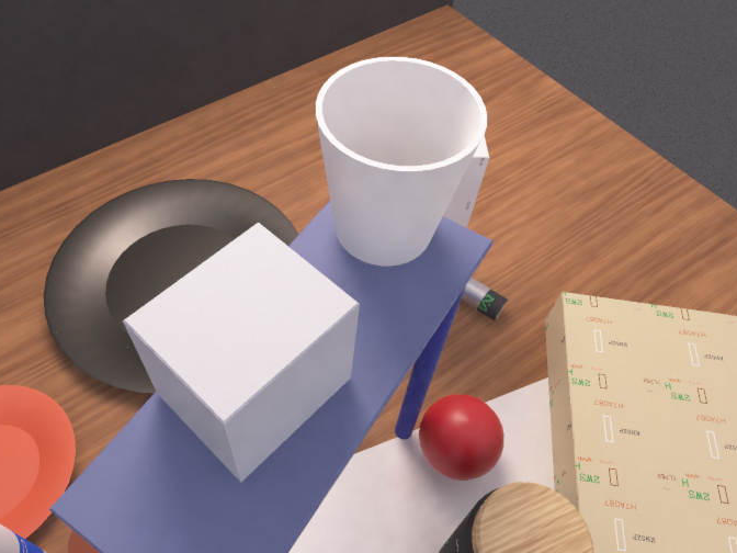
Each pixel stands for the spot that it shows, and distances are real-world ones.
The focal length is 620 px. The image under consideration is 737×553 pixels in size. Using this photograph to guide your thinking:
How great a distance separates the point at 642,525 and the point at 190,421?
380mm

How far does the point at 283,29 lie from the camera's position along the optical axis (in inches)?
31.68

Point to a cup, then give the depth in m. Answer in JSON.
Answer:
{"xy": [395, 132], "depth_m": 0.350}

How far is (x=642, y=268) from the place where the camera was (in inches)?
27.74

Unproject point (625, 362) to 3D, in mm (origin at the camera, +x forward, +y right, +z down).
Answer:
(570, 228, 77)

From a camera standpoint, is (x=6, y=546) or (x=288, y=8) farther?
(x=288, y=8)

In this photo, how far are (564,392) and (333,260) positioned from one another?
30.7cm

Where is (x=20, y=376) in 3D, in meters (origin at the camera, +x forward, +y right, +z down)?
(0.571, -0.331, 0.096)

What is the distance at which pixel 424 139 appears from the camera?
347mm

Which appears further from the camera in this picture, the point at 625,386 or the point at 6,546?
the point at 625,386

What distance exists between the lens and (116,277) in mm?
639

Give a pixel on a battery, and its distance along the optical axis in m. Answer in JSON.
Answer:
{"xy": [484, 298], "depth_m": 0.635}

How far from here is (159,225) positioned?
0.681 m

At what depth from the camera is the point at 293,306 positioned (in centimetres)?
25.0

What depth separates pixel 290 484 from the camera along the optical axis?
27.8cm

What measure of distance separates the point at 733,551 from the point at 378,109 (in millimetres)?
424

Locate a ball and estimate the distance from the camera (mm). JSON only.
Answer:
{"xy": [461, 437], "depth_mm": 502}

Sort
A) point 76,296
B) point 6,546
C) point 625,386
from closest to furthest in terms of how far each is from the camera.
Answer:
point 6,546, point 625,386, point 76,296

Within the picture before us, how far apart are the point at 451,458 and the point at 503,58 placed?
627mm

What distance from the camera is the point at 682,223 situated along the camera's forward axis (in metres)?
0.748
